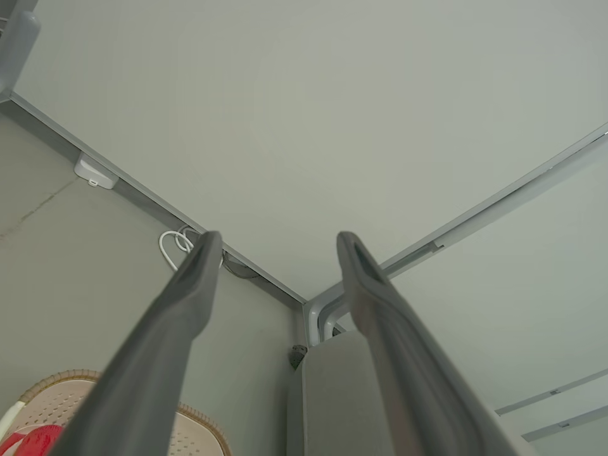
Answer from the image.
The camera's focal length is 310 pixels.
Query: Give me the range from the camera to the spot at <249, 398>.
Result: 72.4 cm.
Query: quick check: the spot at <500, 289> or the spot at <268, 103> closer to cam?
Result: The spot at <268, 103>.
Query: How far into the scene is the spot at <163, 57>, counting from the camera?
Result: 57.1 cm.
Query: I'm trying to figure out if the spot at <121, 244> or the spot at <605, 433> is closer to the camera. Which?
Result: The spot at <121, 244>.
